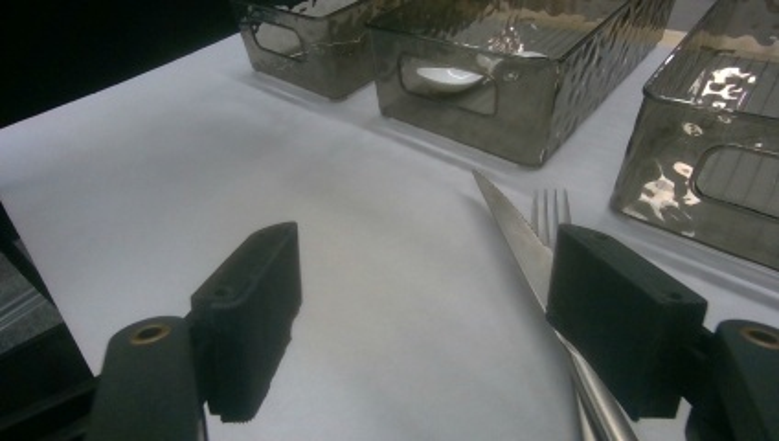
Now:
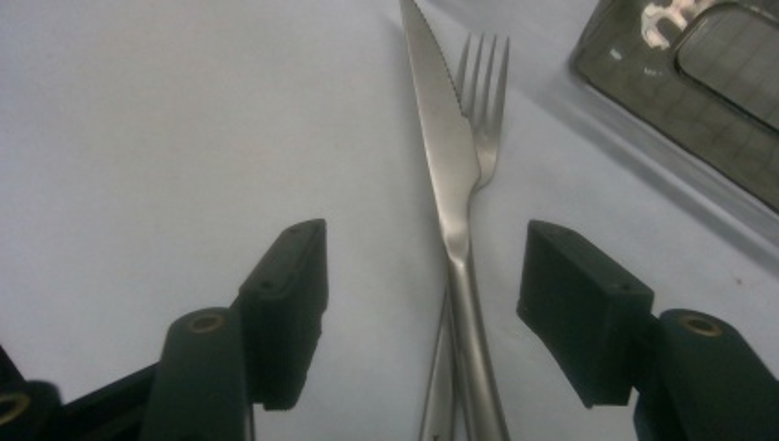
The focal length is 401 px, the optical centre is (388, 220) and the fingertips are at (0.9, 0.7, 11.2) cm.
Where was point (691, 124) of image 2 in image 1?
[728, 233]
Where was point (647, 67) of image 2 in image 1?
[674, 200]
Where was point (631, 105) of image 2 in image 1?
[672, 228]
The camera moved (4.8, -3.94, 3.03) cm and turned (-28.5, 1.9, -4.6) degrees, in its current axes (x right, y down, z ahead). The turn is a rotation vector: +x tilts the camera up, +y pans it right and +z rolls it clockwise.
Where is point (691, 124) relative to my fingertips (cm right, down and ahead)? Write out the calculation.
Match in image 1: (728, 233)
Lens distortion: small
With the camera's turn undone = (728, 233) rotated by (28.5, -1.9, 4.6) degrees = (743, 53)
Parallax in y = 53 − 124 = -71 px
Pixels from centre = 53 − 220 = -167 px
Depth = (focal length × move down − pixels from centre × move ahead) / parallax = (401 × (-3.94) − (-167) × 3.03) / (-71) = (-1579.94 − (-506.01)) / (-71) = -1073.93 / (-71) = 15.1 cm
Right of the camera = (x − centre x) × depth / focal length = (691 − 388) × 15.1 / 401 = 11.4 cm
Down from the camera = (y − centre y) × depth / focal length = (124 − 220) × 15.1 / 401 = -3.6 cm
Offset = (right, down, depth) − fingertips = (11.4, -3.6, 15.1) − (0.9, 0.7, 11.2) = (10.5, -4.3, 3.9) cm
Between the fingers? no
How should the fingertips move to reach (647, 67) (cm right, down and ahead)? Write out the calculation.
Match in image 1: (674, 200)
Lens distortion: small
With the camera's turn undone = (674, 200) rotated by (28.5, -1.9, 4.6) degrees = (704, 7)
Parallax in y = 7 − 67 = -60 px
Pixels from centre = 7 − 220 = -213 px
Depth = (focal length × move down − pixels from centre × move ahead) / parallax = (401 × (-3.94) − (-213) × 3.03) / (-60) = (-1579.94 − (-645.39)) / (-60) = -934.55 / (-60) = 15.6 cm
Right of the camera = (x − centre x) × depth / focal length = (647 − 388) × 15.6 / 401 = 10.1 cm
Down from the camera = (y − centre y) × depth / focal length = (67 − 220) × 15.6 / 401 = -6.0 cm
Offset = (right, down, depth) − fingertips = (10.1, -6.0, 15.6) − (0.9, 0.7, 11.2) = (9.2, -6.7, 4.4) cm
Between the fingers? no
